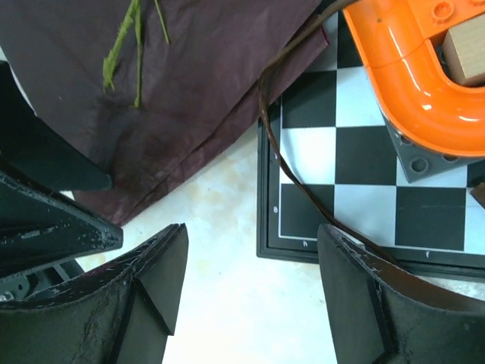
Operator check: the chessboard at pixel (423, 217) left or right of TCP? Right
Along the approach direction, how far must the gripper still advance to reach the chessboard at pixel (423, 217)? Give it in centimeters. 2.5 cm
